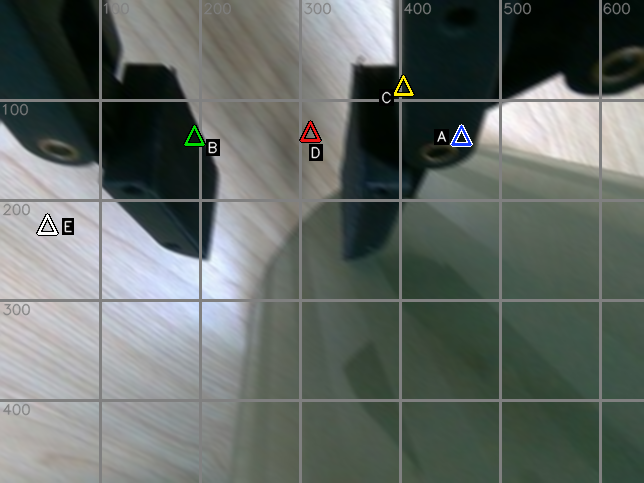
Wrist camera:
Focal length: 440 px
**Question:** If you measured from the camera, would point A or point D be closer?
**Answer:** point A

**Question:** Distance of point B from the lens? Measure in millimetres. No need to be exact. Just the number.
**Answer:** 91

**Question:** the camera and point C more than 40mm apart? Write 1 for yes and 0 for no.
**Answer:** 1

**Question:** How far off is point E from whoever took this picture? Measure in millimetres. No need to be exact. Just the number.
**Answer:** 142

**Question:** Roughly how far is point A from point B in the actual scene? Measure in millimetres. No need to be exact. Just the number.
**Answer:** 54

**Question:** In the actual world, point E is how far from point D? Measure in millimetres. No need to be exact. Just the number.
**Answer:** 92

